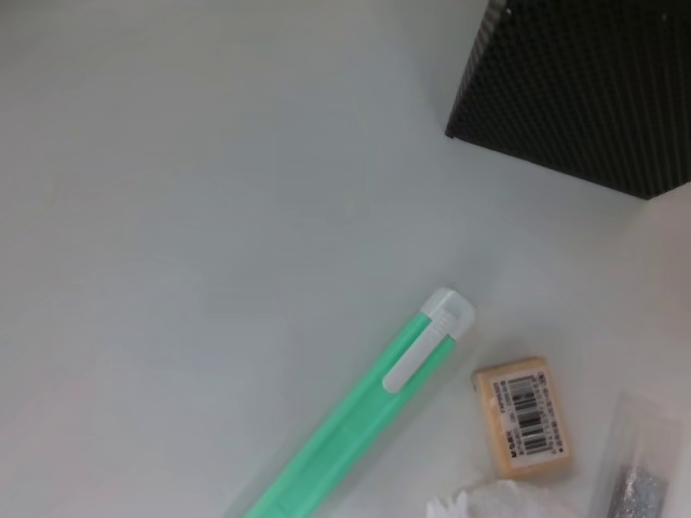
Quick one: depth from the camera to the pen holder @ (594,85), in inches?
6.0 inches

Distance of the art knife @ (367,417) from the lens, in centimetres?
19.9 centimetres

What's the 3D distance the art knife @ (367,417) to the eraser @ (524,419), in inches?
1.8 inches

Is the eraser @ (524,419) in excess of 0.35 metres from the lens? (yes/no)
no

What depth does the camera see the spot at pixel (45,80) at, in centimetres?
21.8 centimetres

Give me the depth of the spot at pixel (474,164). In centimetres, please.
21.6 centimetres

